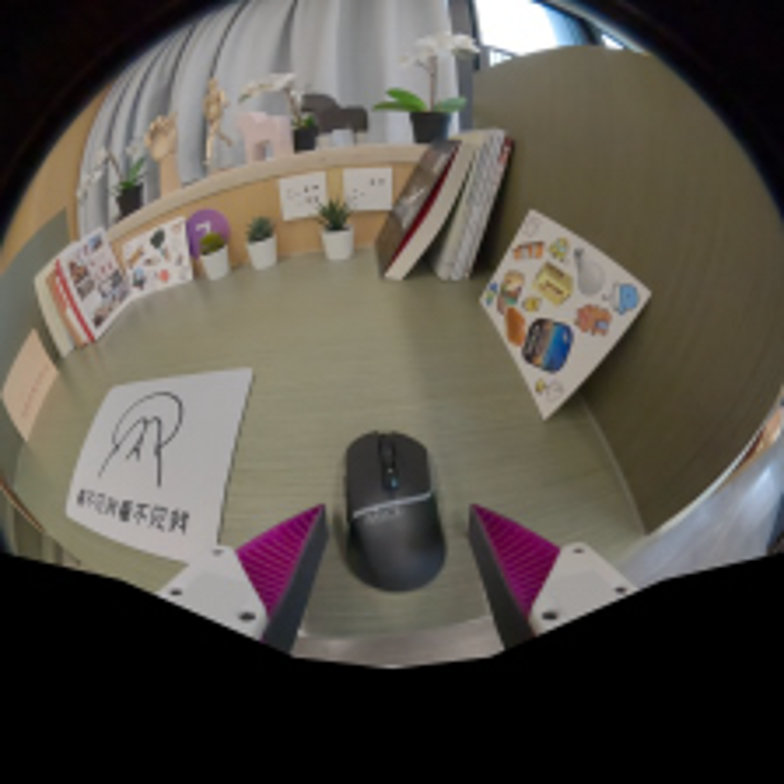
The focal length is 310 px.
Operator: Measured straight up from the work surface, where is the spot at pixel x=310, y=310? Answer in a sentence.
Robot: It's 0 millimeters up.
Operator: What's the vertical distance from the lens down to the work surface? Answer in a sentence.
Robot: The camera is at 202 millimeters.
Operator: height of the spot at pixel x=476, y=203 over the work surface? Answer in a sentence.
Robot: Its height is 124 millimeters.
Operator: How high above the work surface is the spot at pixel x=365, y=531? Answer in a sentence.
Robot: Its height is 35 millimeters.
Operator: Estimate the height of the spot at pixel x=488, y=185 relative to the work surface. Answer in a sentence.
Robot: Its height is 154 millimeters.
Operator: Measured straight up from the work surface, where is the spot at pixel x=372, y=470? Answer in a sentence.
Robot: It's 34 millimeters up.
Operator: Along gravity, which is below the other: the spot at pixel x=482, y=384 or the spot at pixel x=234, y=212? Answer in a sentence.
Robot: It's the spot at pixel x=482, y=384.
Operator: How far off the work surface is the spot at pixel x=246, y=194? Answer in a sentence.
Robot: Its height is 146 millimeters.
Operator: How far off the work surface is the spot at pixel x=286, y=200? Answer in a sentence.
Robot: It's 116 millimeters up.
